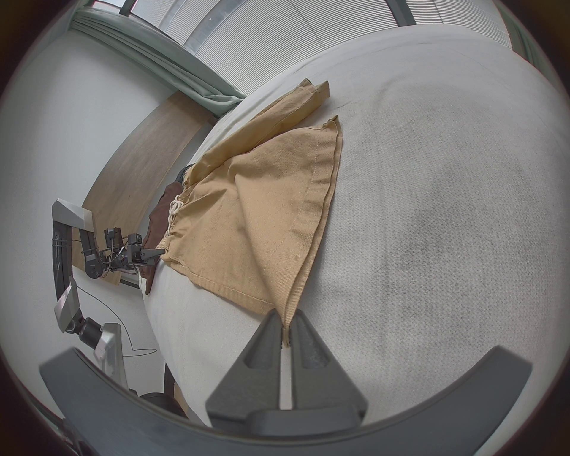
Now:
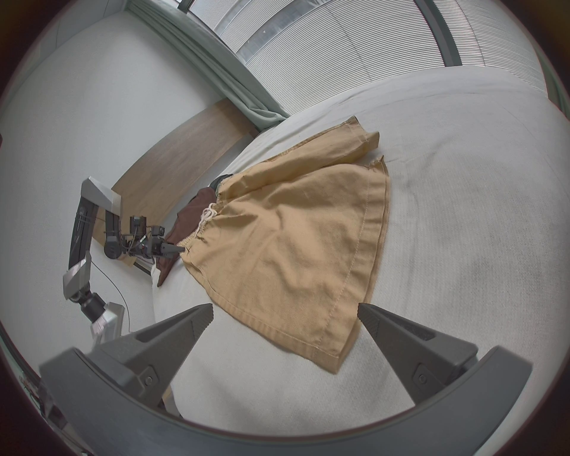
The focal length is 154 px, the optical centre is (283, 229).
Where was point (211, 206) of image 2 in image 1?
[177, 197]
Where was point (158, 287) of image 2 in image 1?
[147, 294]
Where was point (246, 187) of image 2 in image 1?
[208, 166]
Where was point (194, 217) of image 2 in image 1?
[165, 214]
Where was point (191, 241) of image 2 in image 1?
[166, 240]
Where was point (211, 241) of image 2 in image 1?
[184, 232]
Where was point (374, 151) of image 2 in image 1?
[327, 101]
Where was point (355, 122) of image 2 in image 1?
[308, 83]
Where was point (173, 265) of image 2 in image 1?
[155, 270]
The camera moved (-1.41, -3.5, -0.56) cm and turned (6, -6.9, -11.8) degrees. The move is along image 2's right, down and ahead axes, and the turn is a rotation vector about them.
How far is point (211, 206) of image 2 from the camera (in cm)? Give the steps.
Match in image 1: (177, 197)
Lens distortion: too large to triangulate
Depth by eye ≈ 44.9 cm
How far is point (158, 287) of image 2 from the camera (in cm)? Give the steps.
Match in image 1: (147, 294)
Lens distortion: too large to triangulate
Depth by eye ≈ 44.9 cm
